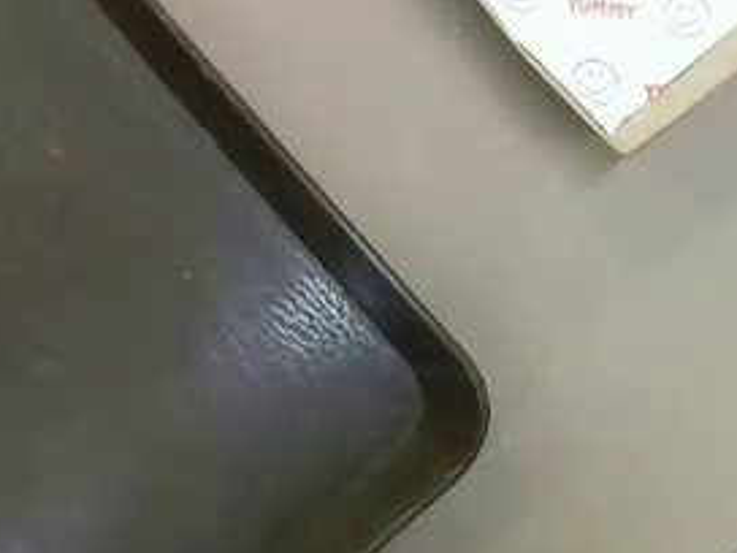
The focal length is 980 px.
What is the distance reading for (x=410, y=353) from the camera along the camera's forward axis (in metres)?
0.35

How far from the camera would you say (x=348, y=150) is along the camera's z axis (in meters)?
0.36

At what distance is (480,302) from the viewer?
35.8 cm

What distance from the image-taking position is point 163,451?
0.36 m

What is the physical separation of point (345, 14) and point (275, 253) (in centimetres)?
9.2

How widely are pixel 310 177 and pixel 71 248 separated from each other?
99mm

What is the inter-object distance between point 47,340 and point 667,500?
24.5cm

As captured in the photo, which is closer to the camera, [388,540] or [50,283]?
[388,540]

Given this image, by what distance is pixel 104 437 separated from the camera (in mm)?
361

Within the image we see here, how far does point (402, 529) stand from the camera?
1.178ft

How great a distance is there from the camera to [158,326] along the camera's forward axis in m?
0.36

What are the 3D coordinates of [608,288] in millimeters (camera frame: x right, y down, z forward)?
(88, 4, 356)

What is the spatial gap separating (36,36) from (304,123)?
4.38 inches

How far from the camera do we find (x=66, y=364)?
36.2 centimetres

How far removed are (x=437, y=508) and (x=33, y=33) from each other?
23.8 centimetres

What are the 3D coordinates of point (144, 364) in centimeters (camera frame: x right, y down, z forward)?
(-8.4, 3.2, 36.0)

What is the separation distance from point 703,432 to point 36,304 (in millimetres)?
259

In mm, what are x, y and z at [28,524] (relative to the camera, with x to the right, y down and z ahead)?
(-136, 94, 364)

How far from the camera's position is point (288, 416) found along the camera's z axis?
1.176 ft
